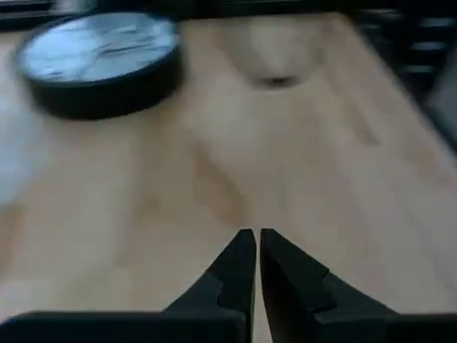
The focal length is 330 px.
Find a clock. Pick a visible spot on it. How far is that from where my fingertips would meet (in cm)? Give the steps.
Where the fingertips would meet: at (257, 243), depth ≈ 11.0 cm
Clock: at (97, 62), depth ≈ 35.6 cm
Forward = object depth − fingertip depth = 35.6 − 11.0 = 24.6 cm
Right of the fingertips ≈ -15.2 cm
Down from the fingertips ≈ -15.4 cm
Straight-line distance = √(forward² + right² + down²) = √(24.6² + (-15.2)² + (-15.4)²) = 32.8 cm
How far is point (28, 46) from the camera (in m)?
0.386
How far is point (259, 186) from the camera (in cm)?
28.0
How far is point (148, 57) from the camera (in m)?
0.359
